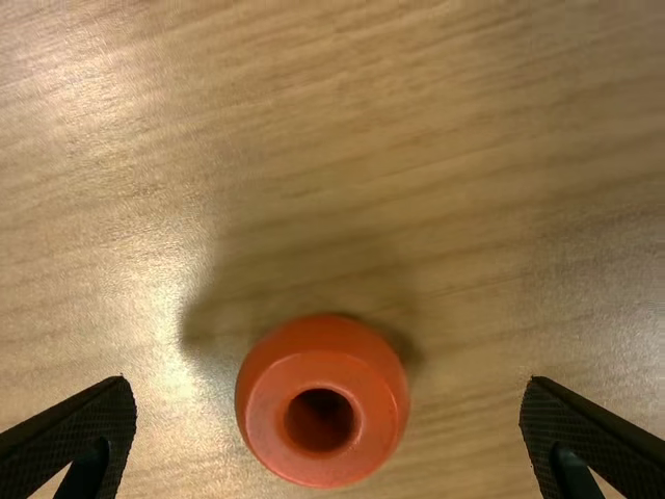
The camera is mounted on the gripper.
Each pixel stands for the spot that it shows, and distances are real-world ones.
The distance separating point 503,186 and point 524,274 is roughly 2.4 centimeters.
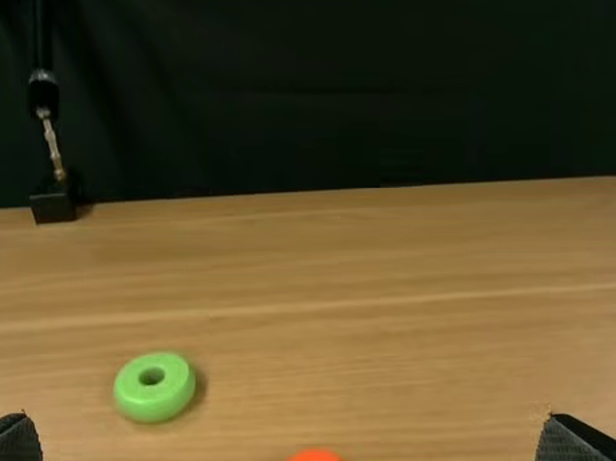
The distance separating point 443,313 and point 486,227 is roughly 16.7 centimeters.
